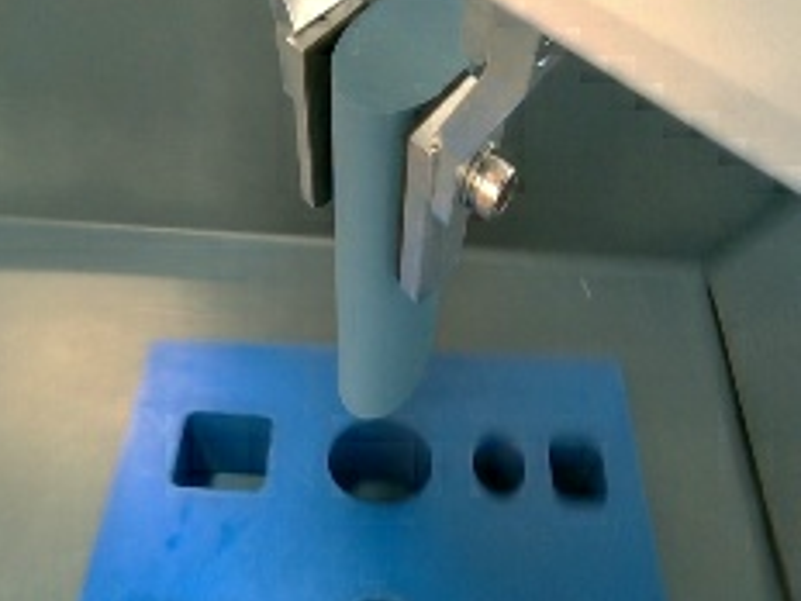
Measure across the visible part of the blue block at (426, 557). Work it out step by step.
Real size ≈ 22.7 cm
Edges: (94, 557), (654, 557)
Apparent size = 654 - 94 = 560 px
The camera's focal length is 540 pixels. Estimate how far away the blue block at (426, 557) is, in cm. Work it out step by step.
Depth = focal length × real size / apparent size = 540 × 22.7 / 560 = 21.9 cm
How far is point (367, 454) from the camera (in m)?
0.260
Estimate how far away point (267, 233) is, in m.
0.373
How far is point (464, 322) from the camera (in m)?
0.329
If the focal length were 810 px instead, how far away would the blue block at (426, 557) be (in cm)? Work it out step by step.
Depth = focal length × real size / apparent size = 810 × 22.7 / 560 = 32.8 cm
